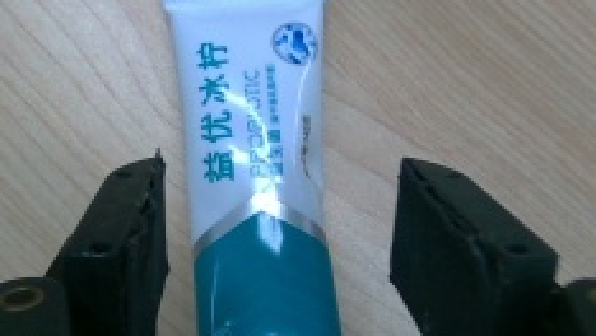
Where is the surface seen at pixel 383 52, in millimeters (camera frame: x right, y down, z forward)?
(25, -34, 167)

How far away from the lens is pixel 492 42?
0.17 m

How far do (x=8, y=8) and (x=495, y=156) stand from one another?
0.15 m

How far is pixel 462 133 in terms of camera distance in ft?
0.54

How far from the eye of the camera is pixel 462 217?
8.3 centimetres

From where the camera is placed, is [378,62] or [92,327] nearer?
[92,327]

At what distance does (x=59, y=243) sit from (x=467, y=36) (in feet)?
0.43

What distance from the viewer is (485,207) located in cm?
8.5

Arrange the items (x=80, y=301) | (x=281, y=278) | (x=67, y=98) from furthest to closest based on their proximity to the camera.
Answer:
(x=67, y=98) > (x=281, y=278) > (x=80, y=301)

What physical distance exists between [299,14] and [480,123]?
0.06 meters

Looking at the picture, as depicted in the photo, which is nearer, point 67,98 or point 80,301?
point 80,301

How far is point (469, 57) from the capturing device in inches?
6.66

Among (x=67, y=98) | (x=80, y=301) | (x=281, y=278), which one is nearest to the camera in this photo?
(x=80, y=301)

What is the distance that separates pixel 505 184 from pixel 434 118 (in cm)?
2.7

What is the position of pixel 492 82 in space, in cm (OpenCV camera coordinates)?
(5.6, -2.5, 16.9)

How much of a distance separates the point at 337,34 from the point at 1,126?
101mm

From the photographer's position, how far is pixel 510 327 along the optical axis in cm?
7.4

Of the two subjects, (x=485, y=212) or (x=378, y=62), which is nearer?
(x=485, y=212)

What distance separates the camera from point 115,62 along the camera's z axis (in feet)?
0.51

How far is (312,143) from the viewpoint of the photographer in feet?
0.48

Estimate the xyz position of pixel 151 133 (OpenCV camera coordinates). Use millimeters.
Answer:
(-42, -10, 155)

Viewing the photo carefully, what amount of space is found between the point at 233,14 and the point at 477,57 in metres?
0.07

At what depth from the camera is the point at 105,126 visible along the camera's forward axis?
15.3 centimetres
